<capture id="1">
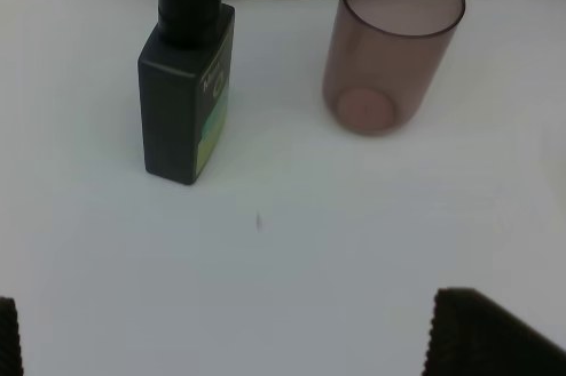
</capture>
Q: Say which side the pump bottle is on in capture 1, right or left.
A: left
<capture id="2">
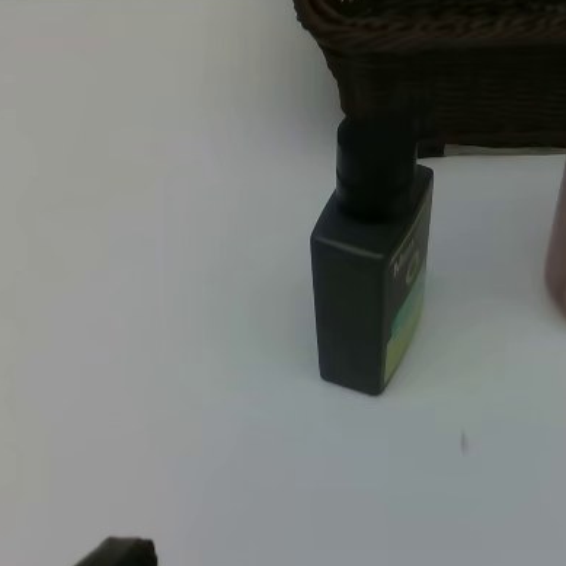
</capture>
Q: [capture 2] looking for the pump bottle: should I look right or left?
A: right
